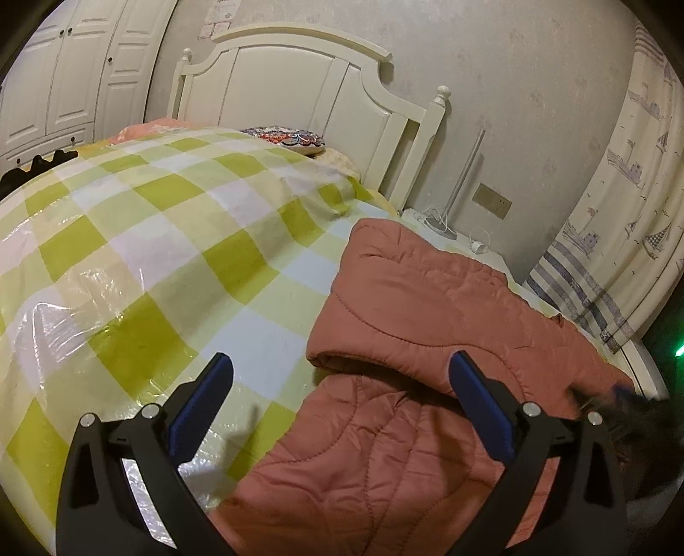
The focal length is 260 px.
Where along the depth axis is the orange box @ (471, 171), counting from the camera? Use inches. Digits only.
not found
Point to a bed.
(128, 240)
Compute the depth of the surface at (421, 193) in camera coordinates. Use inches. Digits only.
42.6
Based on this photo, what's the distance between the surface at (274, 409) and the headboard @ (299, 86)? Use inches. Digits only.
50.0
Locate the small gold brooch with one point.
not in frame
